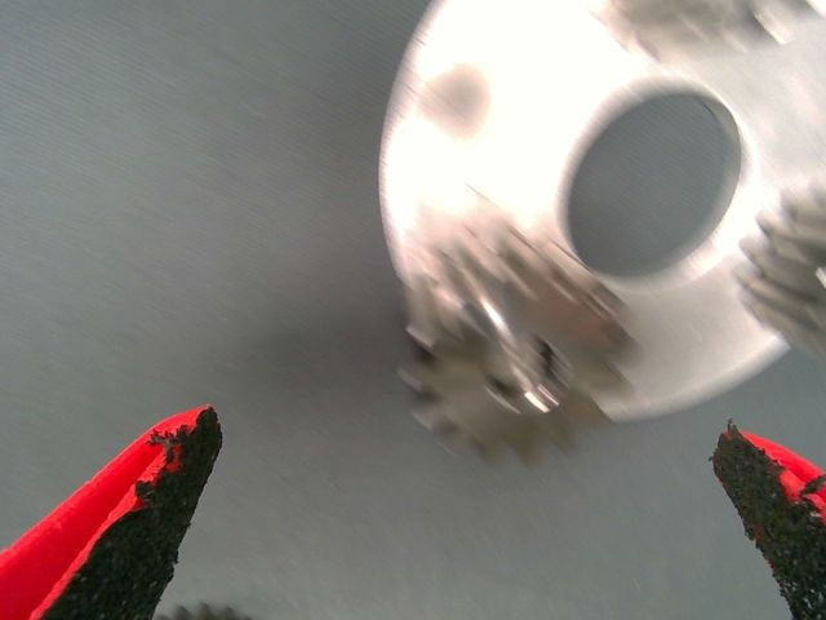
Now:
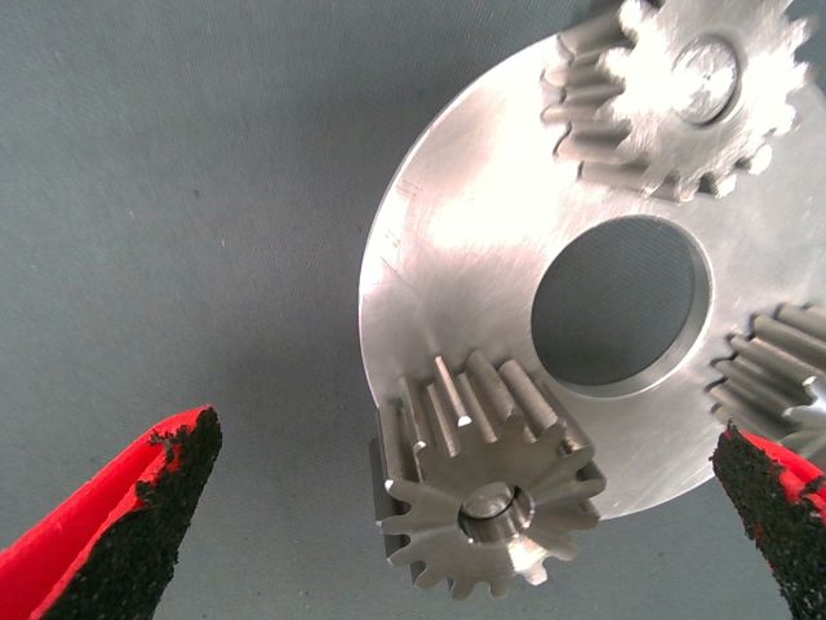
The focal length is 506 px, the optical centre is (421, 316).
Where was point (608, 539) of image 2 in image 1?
[631, 439]
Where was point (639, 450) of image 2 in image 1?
[668, 341]
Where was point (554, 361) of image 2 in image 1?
[584, 247]
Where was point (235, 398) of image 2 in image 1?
[265, 278]
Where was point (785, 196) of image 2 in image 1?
out of view
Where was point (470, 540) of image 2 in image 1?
[503, 402]
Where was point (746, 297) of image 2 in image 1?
[783, 176]
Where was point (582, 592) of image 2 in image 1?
[605, 494]
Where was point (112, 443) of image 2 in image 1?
[145, 324]
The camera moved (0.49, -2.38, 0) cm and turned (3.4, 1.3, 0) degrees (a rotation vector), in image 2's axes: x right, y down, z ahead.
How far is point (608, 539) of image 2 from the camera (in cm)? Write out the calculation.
Same point in image 1: (631, 439)
Lens distortion: small
Without the rotation = (631, 439) rotated by (-3.4, -1.3, 0) degrees = (621, 470)
Parallax in y = 470 - 539 = -69 px
Pixels from centre = 470 - 316 = 154 px
Depth = (focal length * move down - pixels from centre * move ahead) / parallax = (506 * (-2.38) - 154 * 0) / (-69) = (-1204.28 - 0) / (-69) = -1204.28 / (-69) = 17.5 cm
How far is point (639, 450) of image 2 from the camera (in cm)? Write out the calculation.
Same point in image 1: (668, 341)
Lens distortion: small
Without the rotation = (668, 341) rotated by (-3.4, -1.3, 0) degrees = (655, 371)
Parallax in y = 371 - 450 = -79 px
Pixels from centre = 371 - 316 = 55 px
Depth = (focal length * move down - pixels from centre * move ahead) / parallax = (506 * (-2.38) - 55 * 0) / (-79) = (-1204.28 - 0) / (-79) = -1204.28 / (-79) = 15.2 cm
